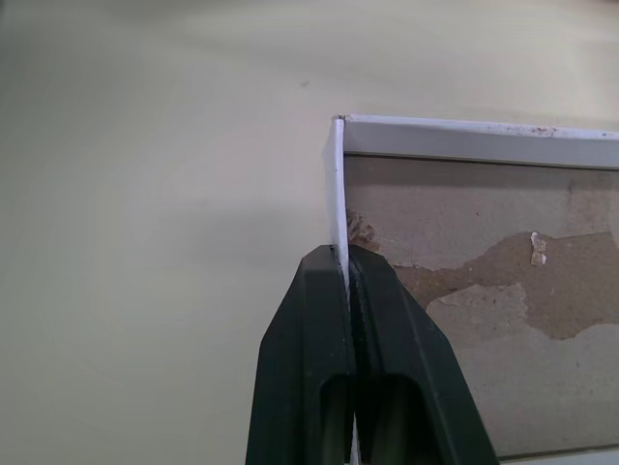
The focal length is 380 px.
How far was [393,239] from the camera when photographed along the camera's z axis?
11.1 centimetres

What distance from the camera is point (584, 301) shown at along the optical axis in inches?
4.75

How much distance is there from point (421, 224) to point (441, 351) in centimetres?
5.7

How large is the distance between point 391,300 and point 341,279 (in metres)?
0.01

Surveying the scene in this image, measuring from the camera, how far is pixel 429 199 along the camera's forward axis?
11.7 centimetres

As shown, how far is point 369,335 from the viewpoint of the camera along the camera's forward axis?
0.06 metres

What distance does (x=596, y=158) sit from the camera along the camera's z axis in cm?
12.6

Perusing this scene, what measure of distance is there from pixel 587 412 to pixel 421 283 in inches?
2.62

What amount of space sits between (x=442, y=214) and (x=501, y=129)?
0.096 feet

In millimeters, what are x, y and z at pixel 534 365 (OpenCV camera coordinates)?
(69, 40, 113)

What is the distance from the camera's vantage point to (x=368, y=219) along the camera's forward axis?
11.1 cm

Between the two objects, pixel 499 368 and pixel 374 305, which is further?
pixel 499 368

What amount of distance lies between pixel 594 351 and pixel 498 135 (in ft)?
0.24

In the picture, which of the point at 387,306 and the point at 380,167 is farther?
the point at 380,167

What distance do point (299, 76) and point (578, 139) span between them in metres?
0.10

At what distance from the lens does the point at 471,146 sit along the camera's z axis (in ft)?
0.38

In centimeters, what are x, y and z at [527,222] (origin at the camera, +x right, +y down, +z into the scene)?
(7.1, -0.3, 12.1)

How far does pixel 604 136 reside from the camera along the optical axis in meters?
0.12

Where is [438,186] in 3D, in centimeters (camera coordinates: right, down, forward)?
(4.2, -1.4, 11.8)

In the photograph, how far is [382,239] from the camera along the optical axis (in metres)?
0.11

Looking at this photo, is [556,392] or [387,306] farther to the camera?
[556,392]
